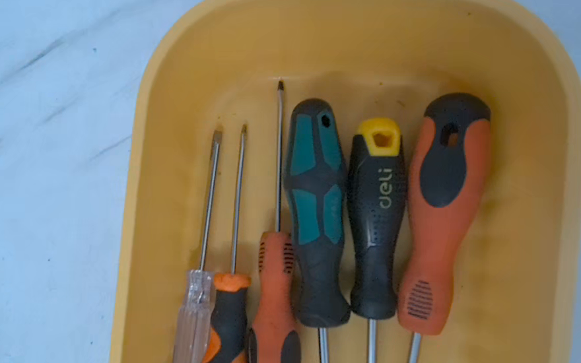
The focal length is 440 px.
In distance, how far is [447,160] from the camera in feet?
0.67

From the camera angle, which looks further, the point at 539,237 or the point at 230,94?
the point at 230,94

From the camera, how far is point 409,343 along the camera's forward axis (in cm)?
22.4

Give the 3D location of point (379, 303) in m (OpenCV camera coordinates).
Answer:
(0.039, 0.053, 0.209)

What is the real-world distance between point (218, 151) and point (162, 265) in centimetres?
6.6

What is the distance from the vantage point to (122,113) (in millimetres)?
249

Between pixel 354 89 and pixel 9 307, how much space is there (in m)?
0.23

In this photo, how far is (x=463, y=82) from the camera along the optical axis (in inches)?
8.71

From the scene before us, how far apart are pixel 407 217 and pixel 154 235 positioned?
12.0cm

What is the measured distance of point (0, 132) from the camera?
0.25 metres

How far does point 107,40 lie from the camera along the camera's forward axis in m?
0.25

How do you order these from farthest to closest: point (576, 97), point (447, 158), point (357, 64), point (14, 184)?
point (14, 184) > point (357, 64) > point (447, 158) > point (576, 97)

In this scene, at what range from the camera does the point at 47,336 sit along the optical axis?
238mm

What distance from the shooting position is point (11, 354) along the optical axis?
0.780ft

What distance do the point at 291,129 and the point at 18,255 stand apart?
0.584ft

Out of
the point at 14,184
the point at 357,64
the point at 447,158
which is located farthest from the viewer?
the point at 14,184

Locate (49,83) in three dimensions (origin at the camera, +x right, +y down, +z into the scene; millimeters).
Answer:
(-146, -56, 254)

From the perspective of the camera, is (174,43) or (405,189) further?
(405,189)

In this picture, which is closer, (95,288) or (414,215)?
(414,215)

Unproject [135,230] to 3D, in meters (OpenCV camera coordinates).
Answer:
(-0.065, 0.019, 0.177)

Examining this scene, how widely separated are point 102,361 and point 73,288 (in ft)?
0.14

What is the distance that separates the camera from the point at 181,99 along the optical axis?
8.25 inches

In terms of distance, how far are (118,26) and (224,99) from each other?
0.08 metres
